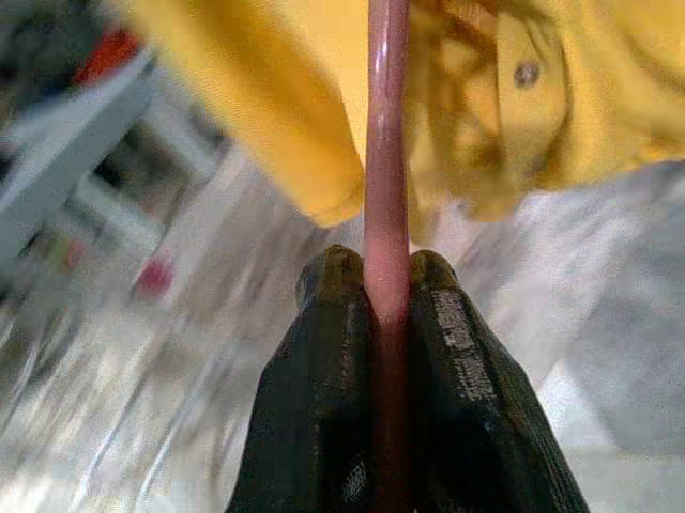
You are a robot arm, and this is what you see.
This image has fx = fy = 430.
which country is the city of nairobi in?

nairobi is in kenya.

If I'm looking through this camera, how far away is the pink rod @ (384, 161)?

8.9 cm.

Of point (384, 343) and point (563, 206), which has the smaller depth?

Point (384, 343).

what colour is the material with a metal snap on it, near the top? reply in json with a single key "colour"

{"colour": "yellow"}

Is it more than 30 cm from the camera to point (45, 171)? True or false?

True.

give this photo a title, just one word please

gripped

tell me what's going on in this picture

a dark two-fingered gripper is lined up with a long thin rod, with some fabric-like material behind it and a blurry, cluttered background.

